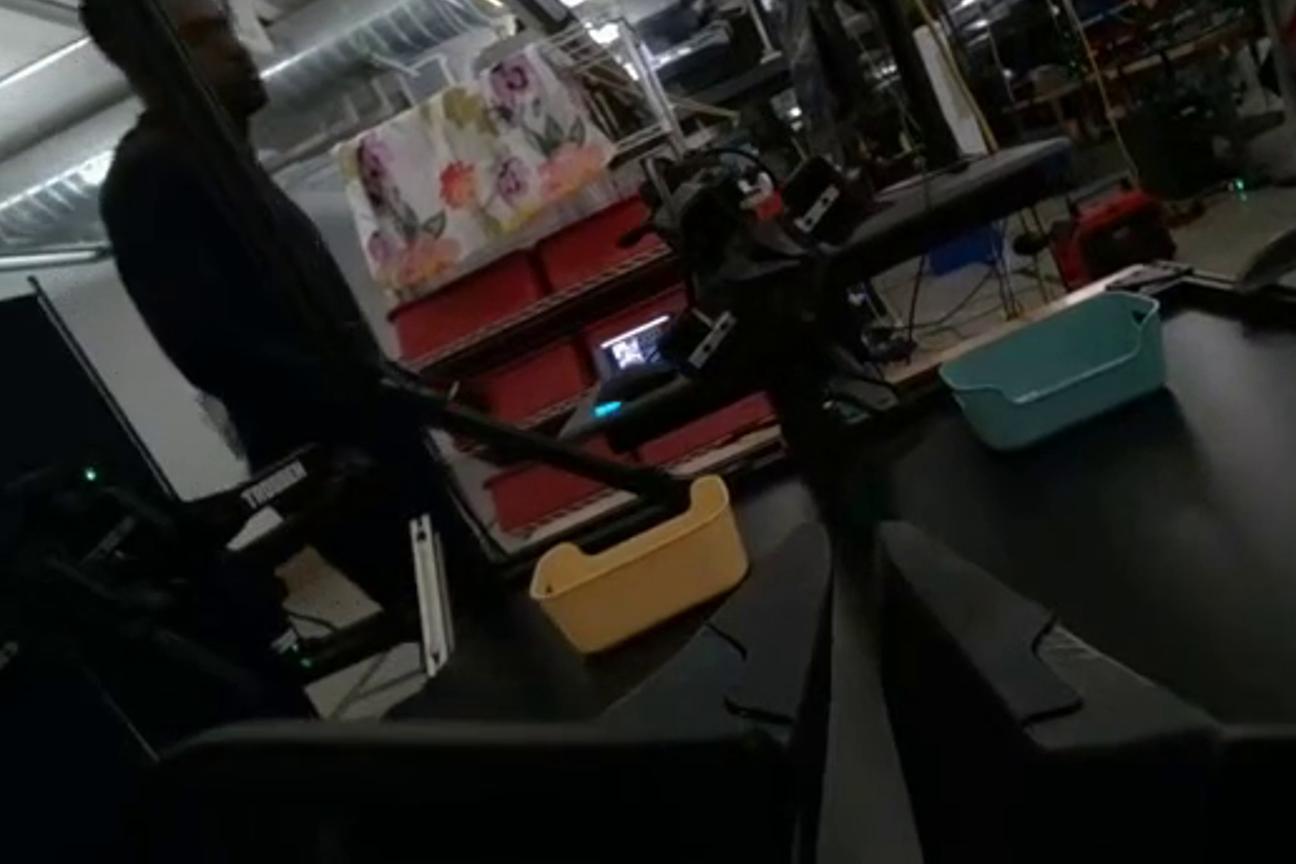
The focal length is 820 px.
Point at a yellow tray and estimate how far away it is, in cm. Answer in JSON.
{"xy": [641, 563], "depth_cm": 56.3}
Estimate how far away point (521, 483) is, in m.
2.881
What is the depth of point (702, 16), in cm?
480.1
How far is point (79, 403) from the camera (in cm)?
224.8
